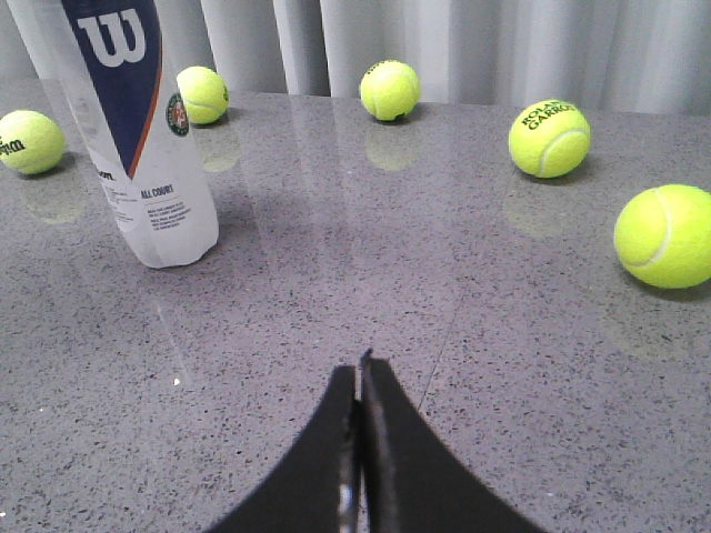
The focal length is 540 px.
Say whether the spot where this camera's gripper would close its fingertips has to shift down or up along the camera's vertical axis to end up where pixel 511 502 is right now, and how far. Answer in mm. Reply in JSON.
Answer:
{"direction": "down", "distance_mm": 78}

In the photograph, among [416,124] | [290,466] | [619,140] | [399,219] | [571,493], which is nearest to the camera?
[290,466]

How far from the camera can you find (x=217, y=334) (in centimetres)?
35.3

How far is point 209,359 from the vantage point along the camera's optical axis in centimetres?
33.6

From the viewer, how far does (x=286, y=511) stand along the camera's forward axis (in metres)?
0.066

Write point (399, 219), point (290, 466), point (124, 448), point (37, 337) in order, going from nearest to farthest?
1. point (290, 466)
2. point (124, 448)
3. point (37, 337)
4. point (399, 219)

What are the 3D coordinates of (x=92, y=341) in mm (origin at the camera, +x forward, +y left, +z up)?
(361, 176, -57)

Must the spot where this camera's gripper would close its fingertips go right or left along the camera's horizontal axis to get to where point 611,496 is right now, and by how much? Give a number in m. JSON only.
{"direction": "right", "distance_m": 0.109}

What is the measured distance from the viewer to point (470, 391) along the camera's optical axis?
0.295 meters

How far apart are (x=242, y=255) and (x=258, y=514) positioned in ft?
1.216

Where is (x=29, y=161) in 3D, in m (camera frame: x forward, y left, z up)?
(0.566, 0.341, 0.096)

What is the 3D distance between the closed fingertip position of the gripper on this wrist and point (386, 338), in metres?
0.219

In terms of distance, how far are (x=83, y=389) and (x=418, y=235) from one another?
0.249 m

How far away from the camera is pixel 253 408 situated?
30.1cm

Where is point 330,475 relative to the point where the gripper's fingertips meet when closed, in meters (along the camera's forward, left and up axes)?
(-0.043, 0.005, 0.002)

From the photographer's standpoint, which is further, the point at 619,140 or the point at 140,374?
the point at 619,140

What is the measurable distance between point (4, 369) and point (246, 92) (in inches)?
20.24

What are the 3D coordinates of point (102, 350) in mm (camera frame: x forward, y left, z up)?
(353, 165, -61)

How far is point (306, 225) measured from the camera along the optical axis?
0.453 m

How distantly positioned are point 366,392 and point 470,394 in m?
0.210

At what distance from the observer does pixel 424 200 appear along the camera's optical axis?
1.532 feet

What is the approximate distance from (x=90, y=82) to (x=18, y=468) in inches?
8.39

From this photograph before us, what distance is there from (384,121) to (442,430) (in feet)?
1.390

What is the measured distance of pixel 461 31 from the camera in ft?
1.988

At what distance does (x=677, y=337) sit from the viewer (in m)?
0.312

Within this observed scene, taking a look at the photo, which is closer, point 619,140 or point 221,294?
point 221,294

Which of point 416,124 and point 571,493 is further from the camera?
point 416,124
